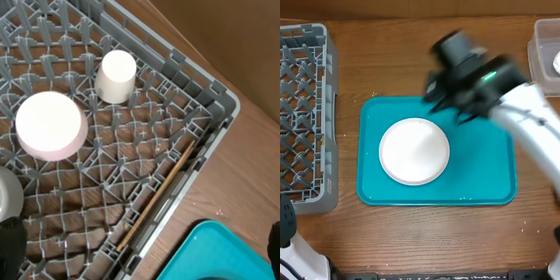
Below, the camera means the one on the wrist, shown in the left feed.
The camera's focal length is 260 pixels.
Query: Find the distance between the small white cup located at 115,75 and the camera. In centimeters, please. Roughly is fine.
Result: 42 centimeters from the camera.
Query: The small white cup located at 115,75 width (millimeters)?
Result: Close to 64 millimeters.
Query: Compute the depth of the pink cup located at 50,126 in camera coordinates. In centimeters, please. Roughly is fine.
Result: About 40 centimeters.
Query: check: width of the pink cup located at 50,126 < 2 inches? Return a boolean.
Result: false
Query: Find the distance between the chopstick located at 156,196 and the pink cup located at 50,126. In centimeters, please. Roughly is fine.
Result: Roughly 23 centimeters in a straight line.
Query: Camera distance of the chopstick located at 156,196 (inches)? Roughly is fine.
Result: It's 19 inches away.
